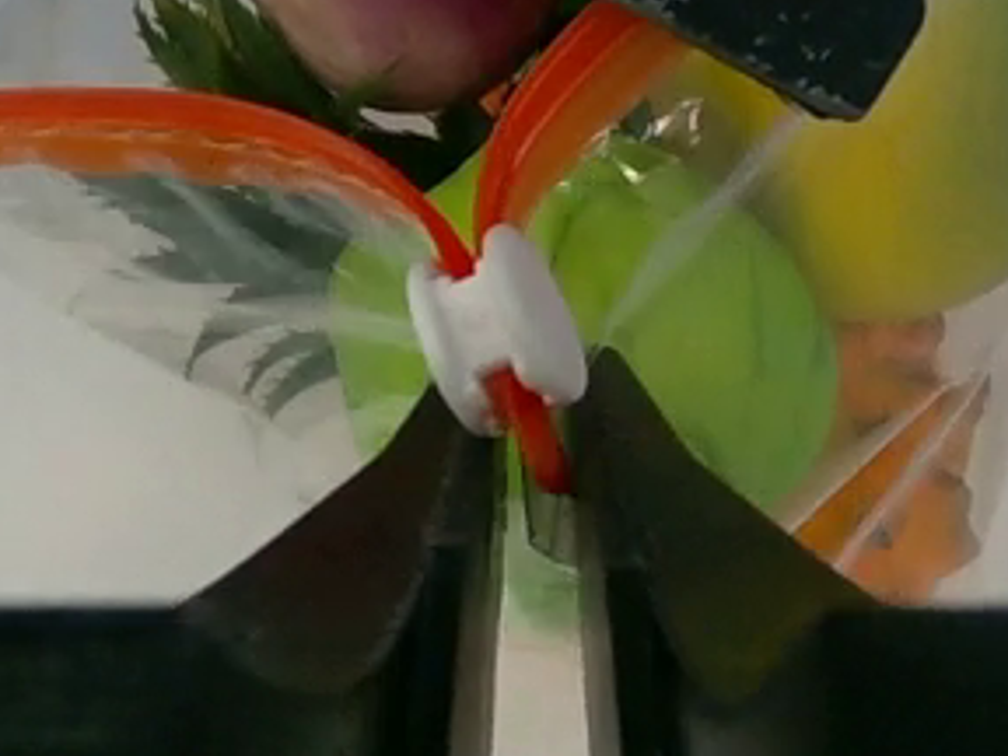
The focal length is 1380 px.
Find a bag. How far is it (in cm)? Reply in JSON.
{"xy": [12, 26], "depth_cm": 39.6}
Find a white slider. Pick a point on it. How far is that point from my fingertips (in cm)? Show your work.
Where the fingertips would meet: at (533, 379), depth ~ 14.9 cm
White slider: at (484, 323), depth ~ 12.7 cm
Forward = object depth - fingertip depth = 12.7 - 14.9 = -2.2 cm
Right of the fingertips ~ -0.4 cm
Down from the fingertips ~ -0.8 cm
Total distance = sqrt(forward**2 + right**2 + down**2) = sqrt((-2.2)**2 + (-0.4)**2 + (-0.8)**2) = 2.4 cm
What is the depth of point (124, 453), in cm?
34.3
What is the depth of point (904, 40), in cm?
12.1
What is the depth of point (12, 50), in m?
0.39
